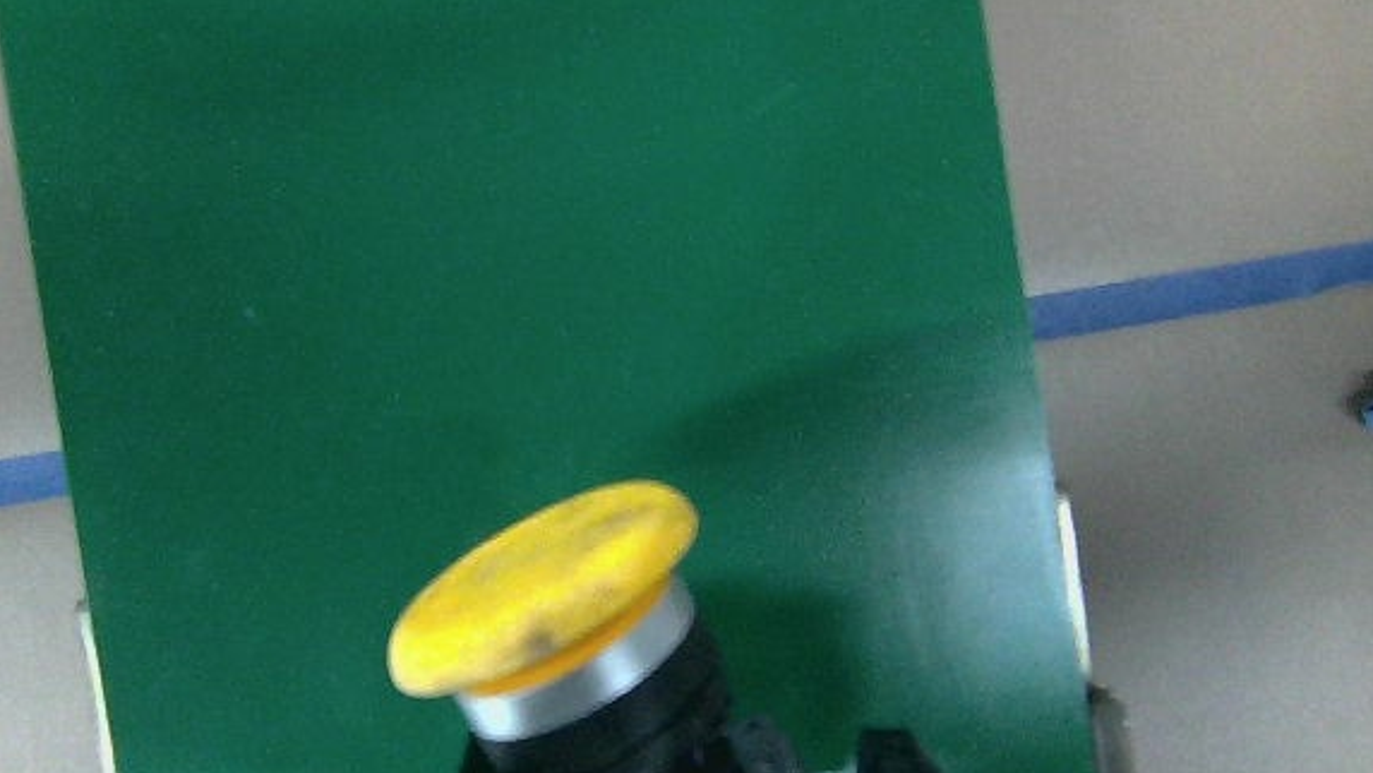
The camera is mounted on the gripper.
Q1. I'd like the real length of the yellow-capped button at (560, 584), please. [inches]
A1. 1.7 in.

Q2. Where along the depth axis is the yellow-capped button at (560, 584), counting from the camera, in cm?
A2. 13.3 cm.

